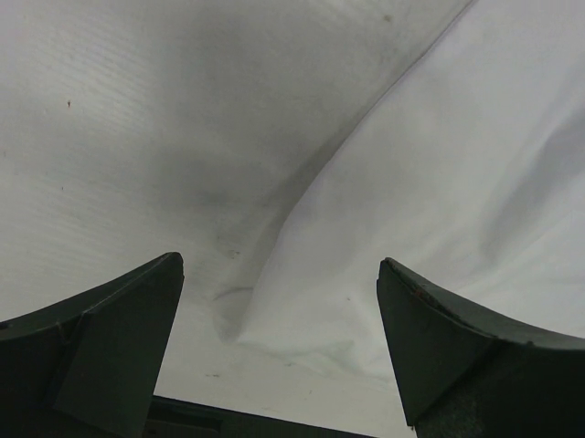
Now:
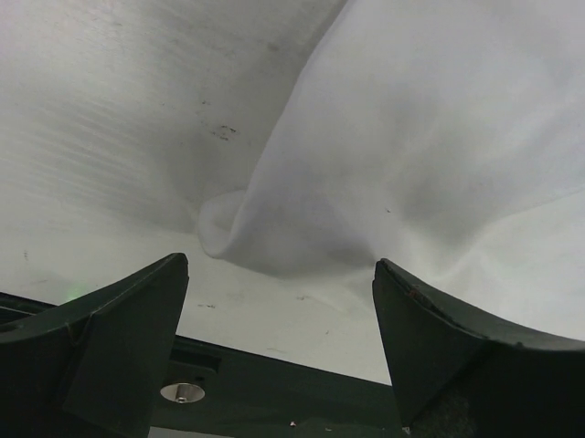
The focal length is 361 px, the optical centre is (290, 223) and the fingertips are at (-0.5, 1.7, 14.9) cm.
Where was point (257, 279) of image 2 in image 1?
[254, 352]
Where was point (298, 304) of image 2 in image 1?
[286, 370]
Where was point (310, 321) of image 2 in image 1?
[296, 383]
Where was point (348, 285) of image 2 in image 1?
[325, 353]
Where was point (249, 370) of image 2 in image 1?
[247, 429]
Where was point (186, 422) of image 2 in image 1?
out of view
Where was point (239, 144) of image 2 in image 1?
[243, 262]
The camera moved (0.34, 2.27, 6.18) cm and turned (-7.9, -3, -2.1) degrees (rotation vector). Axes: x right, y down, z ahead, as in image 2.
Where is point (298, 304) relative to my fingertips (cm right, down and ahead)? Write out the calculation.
Same point in image 1: (286, 370)
Lens distortion: small, but the point shifts too little to triangulate reliably
Depth by eye ≈ 20.0 cm
Right of the camera = (x - centre x) · depth / focal length = (298 - 290) · 20.0 / 361 = 0.4 cm
Down from the camera = (y - centre y) · depth / focal length = (304 - 223) · 20.0 / 361 = 4.5 cm
From the fingertips = (right, down, depth) - fingertips = (0.4, 4.5, 20.0) - (-0.5, 1.7, 14.9) = (0.9, 2.8, 5.1) cm
Would the fingertips close on that exact spot? no
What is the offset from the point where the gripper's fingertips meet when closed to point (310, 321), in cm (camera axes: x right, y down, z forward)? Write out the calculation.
Same point in image 1: (296, 383)
Lens distortion: small
With the camera's turn undone = (296, 383) rotated by (7.9, 3, 2.1) degrees = (309, 327)
Shift in y = 327 - 321 = 6 px, too small to triangulate
Depth by eye ≈ 21.2 cm
Right of the camera = (x - centre x) · depth / focal length = (310 - 290) · 21.2 / 361 = 1.2 cm
Down from the camera = (y - centre y) · depth / focal length = (321 - 223) · 21.2 / 361 = 5.8 cm
From the fingertips = (right, down, depth) - fingertips = (1.2, 5.8, 21.2) - (-0.5, 1.7, 14.9) = (1.7, 4.1, 6.3) cm
Would the fingertips close on that exact spot? no
